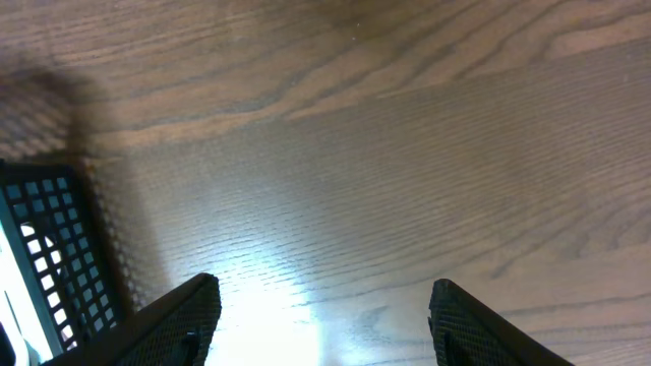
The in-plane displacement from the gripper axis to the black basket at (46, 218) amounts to 18.9 centimetres to the left and 4.4 centimetres down.
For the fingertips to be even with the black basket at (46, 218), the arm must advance 11.9 centimetres.
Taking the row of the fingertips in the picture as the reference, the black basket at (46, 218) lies above it.
